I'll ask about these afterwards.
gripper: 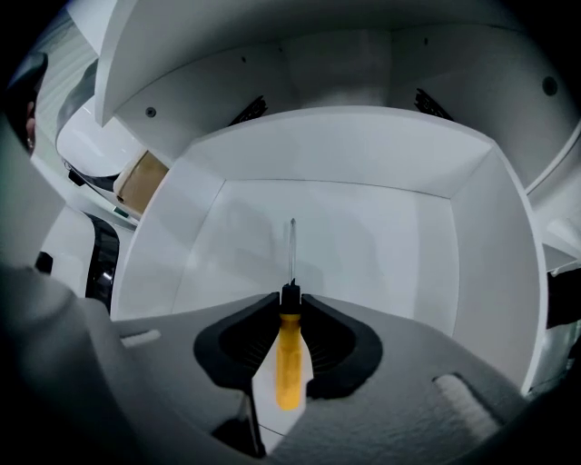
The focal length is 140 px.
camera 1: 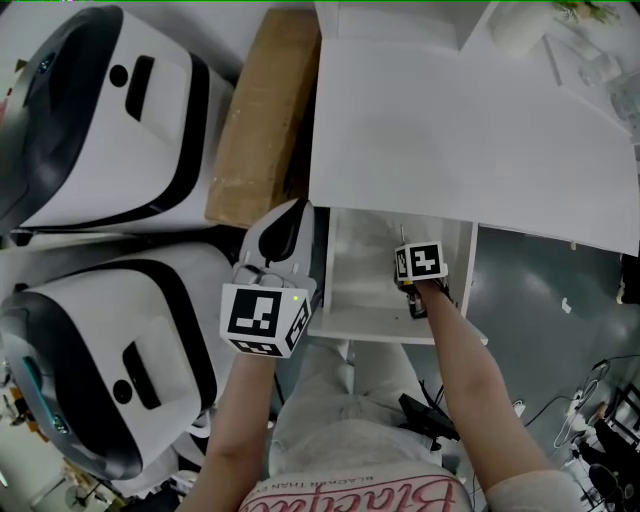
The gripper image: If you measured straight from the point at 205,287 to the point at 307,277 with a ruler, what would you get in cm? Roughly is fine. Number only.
13
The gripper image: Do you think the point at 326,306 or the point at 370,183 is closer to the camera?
point at 326,306
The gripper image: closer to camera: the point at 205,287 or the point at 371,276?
point at 371,276
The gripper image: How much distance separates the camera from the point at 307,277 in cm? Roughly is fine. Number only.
12
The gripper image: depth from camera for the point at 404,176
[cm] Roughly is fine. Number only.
11
